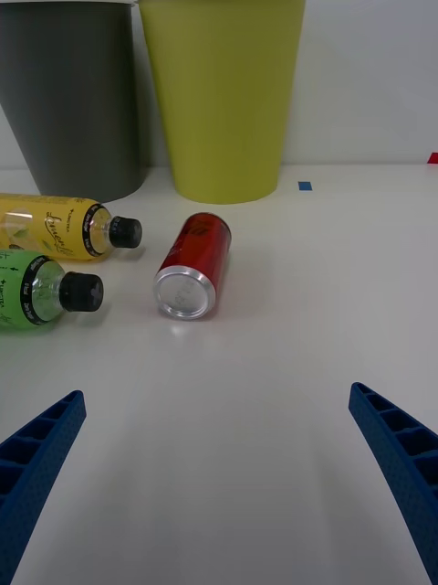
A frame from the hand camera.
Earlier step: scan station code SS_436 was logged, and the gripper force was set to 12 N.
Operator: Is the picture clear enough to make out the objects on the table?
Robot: Yes, the objects are easy to make out, though the image is a little soft and grainy.
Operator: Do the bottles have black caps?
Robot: Yes, the bottles have black caps.
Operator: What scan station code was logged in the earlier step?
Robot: SS_436
Operator: Checking: how far is the light green bin @ 223,96 from the gray bin @ 73,96 in cm? Roughly is fine. Leave out the unit.
Robot: 18
Operator: What is the true 3D distance from the short red can @ 193,265 to the spot at 47,371 in cm? Roughly is fine. Leave out the unit.
Robot: 13
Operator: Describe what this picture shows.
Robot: A red can and two bottles lie on a white surface in front of a dark gray bin and a yellow-green bin, with blue gripper fingers at the lower edges.
Operator: For this image, determine the depth of the light green bin @ 223,96. Measure in cm. Roughly is fine. Leave out the unit.
Robot: 41
Operator: What is the distance between the spot at 44,512 and the spot at 71,225, measured point to point in cm? Roughly is fine. Leave out the unit.
Robot: 25
